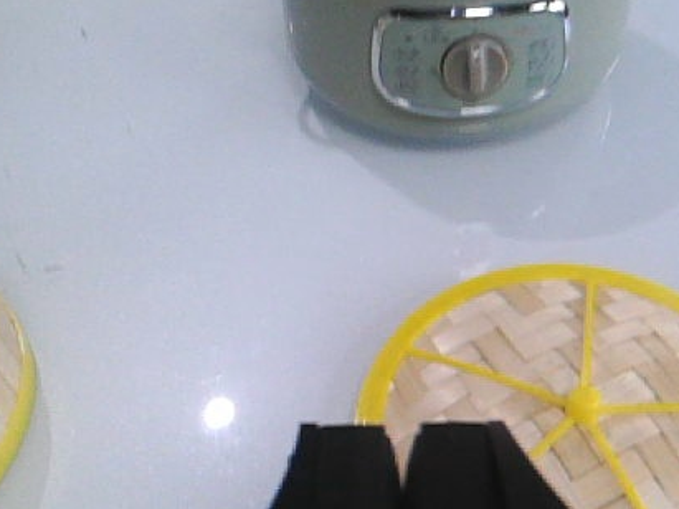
Taking depth into account, what's the distance between the spot at x=32, y=32 and the spot at x=71, y=103? [cm]
Answer:
roughly 11.0 cm
Taking depth into account, what's the distance between the spot at x=256, y=385 and the spot at x=524, y=275? [cm]
Answer:
roughly 16.2 cm
Taking depth into account, what's the distance between the spot at x=149, y=45 and the spot at x=326, y=22? [cm]
Answer:
roughly 21.5 cm
Which is nearer to us in this shot, the spot at x=524, y=275 or the spot at x=71, y=103?
Answer:
the spot at x=524, y=275
In this picture, how far from the camera is the spot at x=537, y=40? [cm]
Answer:
roughly 47.7 cm
For this photo, is the spot at x=32, y=32 or the spot at x=256, y=385 closer to the camera?
Answer:
the spot at x=256, y=385
Which one is less deep in the scene, the spot at x=326, y=22 or the spot at x=149, y=45?
Answer:
the spot at x=326, y=22
